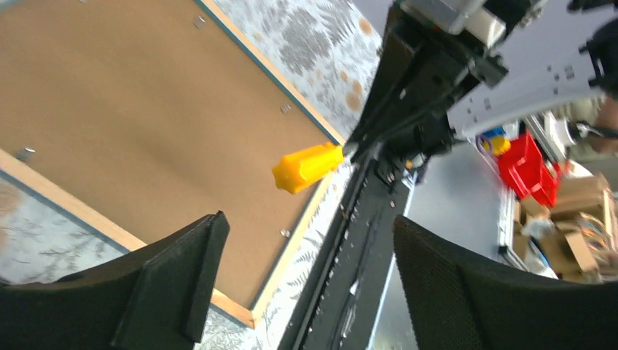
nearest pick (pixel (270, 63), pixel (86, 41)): pixel (86, 41)
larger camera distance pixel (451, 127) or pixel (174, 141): pixel (451, 127)
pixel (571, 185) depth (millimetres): 3471
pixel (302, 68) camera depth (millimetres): 563
